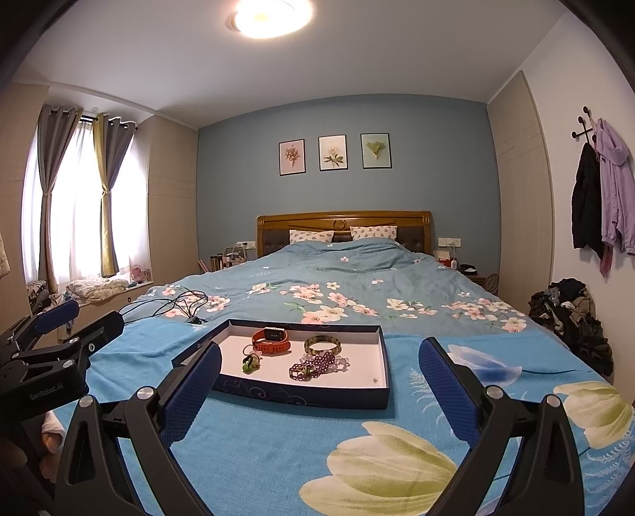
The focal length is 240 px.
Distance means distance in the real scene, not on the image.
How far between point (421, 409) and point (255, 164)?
2.829m

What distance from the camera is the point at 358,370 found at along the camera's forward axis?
331 mm

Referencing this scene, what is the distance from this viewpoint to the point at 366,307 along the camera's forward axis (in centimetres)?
85.5

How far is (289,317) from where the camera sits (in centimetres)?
67.9

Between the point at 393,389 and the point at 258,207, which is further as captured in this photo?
the point at 258,207

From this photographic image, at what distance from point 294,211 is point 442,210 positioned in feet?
5.090

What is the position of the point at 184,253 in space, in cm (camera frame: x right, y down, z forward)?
(-163.8, -25.8, 265.4)

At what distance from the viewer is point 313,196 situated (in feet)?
8.060

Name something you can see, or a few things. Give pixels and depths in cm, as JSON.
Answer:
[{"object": "blue towel", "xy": [278, 447], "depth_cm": 19.3}, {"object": "shallow box", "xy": [301, 392], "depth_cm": 25.5}]

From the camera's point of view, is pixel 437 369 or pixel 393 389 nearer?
pixel 437 369

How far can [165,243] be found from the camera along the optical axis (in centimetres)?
232.7

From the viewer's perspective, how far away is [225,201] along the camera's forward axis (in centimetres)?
269.6

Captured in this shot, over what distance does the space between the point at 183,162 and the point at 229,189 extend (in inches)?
28.83

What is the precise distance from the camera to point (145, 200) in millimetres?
2009

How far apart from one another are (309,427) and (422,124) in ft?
9.008

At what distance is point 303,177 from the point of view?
8.004 ft

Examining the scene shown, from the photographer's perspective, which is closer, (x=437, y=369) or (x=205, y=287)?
(x=437, y=369)

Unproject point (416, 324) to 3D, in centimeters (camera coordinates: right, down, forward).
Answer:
(28.3, 14.5, 65.7)
